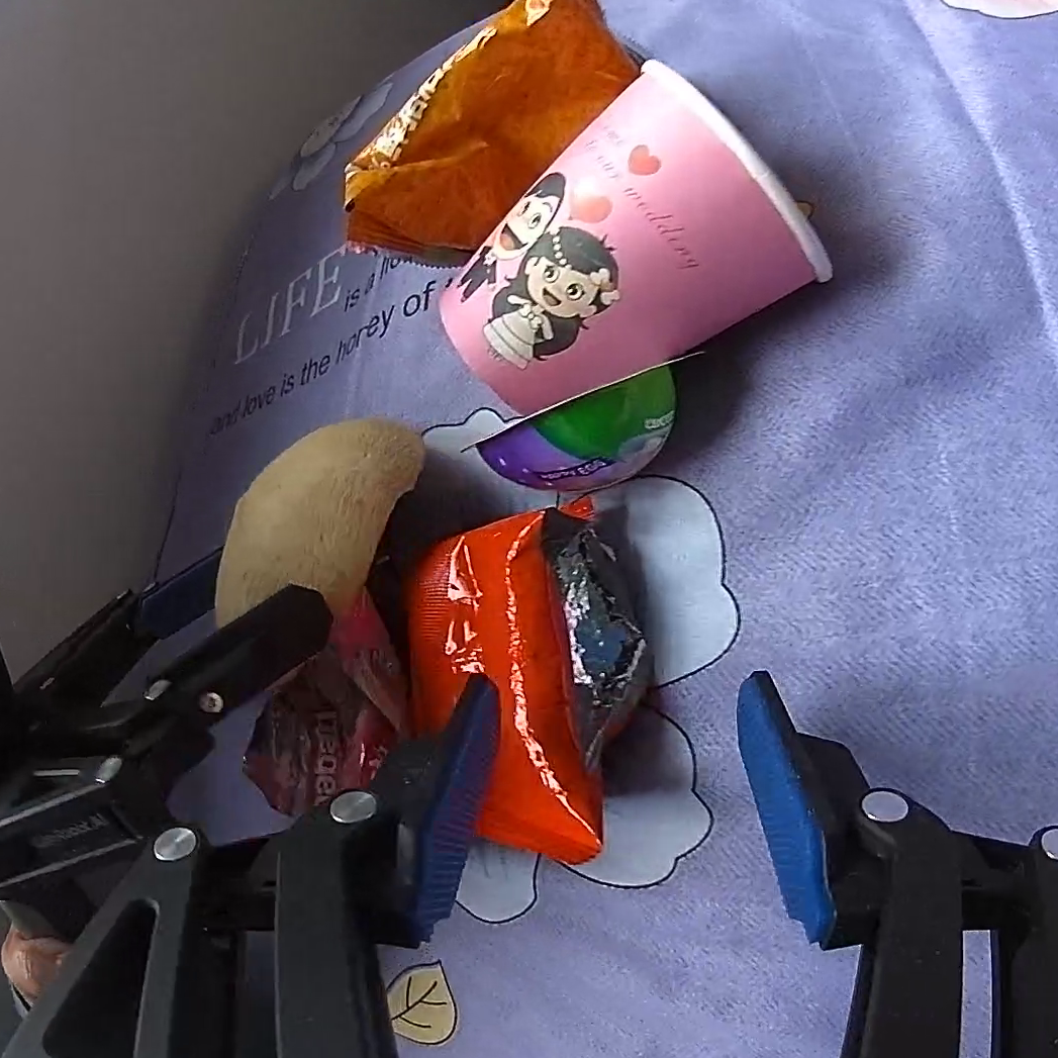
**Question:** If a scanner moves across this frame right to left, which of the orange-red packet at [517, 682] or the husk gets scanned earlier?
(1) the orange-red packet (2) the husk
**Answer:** (1)

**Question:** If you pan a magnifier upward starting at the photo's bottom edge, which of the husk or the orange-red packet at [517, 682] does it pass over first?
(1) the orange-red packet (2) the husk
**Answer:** (1)

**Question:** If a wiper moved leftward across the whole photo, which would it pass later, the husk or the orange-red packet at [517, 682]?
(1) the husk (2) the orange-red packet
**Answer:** (1)

